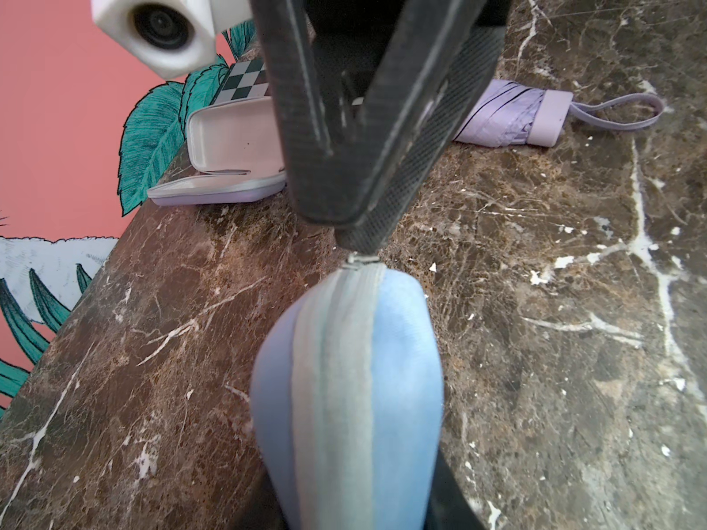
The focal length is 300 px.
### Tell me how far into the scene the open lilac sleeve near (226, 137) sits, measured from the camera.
41.7 centimeters

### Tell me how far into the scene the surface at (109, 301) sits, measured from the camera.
38.7 centimeters

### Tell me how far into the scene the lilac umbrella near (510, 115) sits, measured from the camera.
27.8 centimeters

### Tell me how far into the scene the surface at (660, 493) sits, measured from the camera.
17.6 centimeters

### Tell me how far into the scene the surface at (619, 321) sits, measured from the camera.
21.4 centimeters

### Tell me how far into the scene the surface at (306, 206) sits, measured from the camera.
6.5 centimeters

